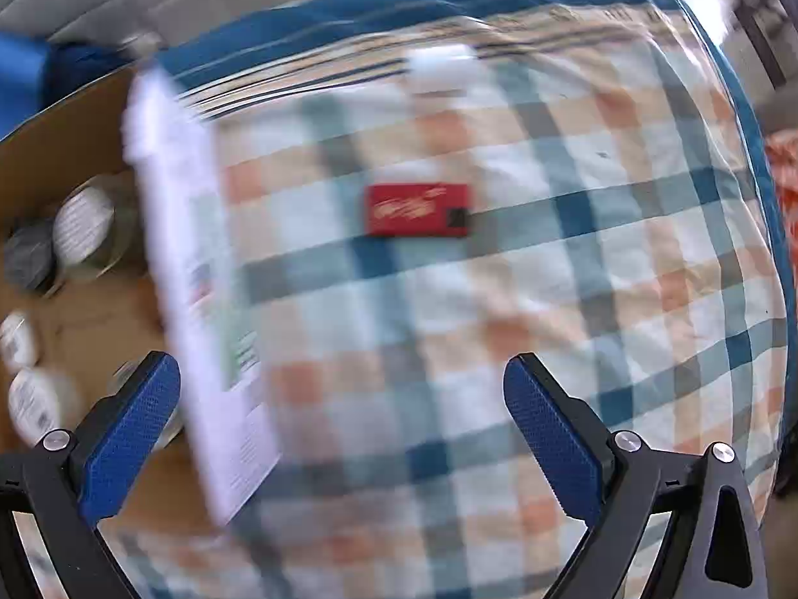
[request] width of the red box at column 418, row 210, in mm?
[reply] The breadth of the red box at column 418, row 210 is about 36 millimetres.
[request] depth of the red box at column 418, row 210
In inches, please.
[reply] The distance between the lens and the red box at column 418, row 210 is 10.1 inches.
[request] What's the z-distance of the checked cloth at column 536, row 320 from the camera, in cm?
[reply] The estimated depth of the checked cloth at column 536, row 320 from the camera is 23.9 centimetres.
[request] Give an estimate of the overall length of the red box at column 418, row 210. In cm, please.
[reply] The object referred to as the red box at column 418, row 210 is roughly 6.9 centimetres long.
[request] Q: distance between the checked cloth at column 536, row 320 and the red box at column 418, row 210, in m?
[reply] A string stretched from the checked cloth at column 536, row 320 to the red box at column 418, row 210 would measure 0.110 metres.
